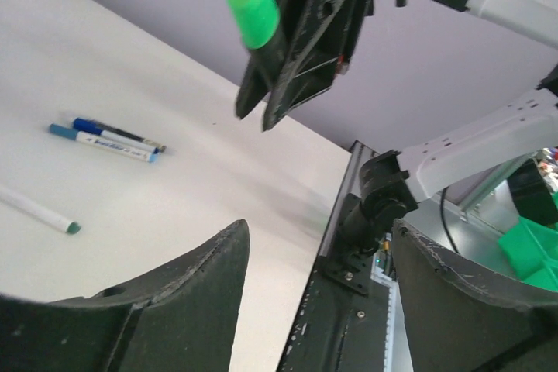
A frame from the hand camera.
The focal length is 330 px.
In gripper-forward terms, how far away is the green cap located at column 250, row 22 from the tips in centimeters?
Around 7.5 centimetres
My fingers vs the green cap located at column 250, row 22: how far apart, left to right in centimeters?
Left: 3.2 centimetres
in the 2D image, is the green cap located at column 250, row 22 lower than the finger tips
No
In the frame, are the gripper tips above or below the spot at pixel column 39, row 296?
Above
